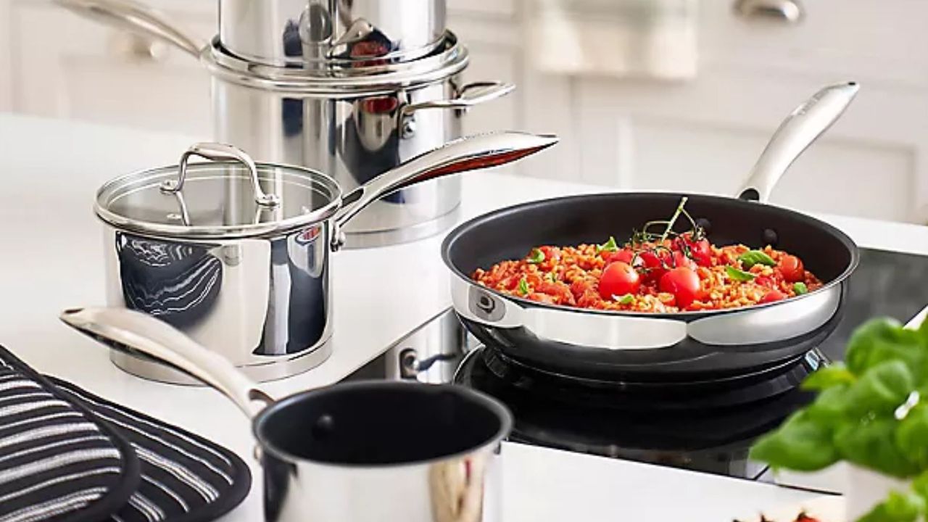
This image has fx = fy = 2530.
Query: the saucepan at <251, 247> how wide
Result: Around 0.5 feet across.
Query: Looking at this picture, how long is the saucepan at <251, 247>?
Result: I make the saucepan at <251, 247> about 1.1 feet.
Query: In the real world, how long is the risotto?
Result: About 0.8 feet, I think.
